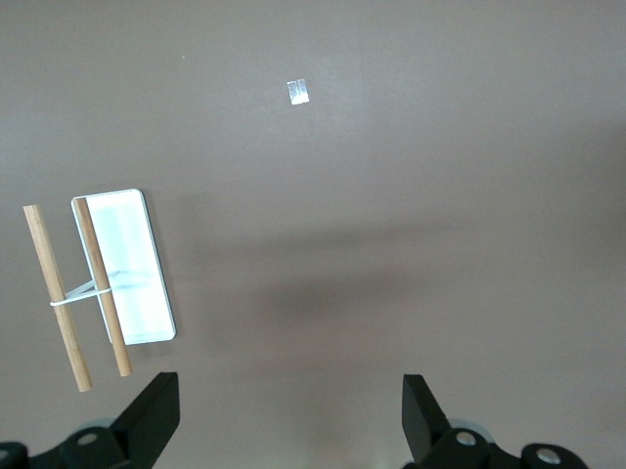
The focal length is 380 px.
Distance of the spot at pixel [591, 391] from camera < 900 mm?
Yes
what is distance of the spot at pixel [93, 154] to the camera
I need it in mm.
542 mm.
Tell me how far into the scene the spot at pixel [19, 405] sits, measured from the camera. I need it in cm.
I'd estimate 63.5 cm.
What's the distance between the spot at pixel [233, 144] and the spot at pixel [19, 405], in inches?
~22.7 in
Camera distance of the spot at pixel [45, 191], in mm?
Its depth is about 555 mm.
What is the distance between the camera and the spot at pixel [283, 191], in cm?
54.5 cm.
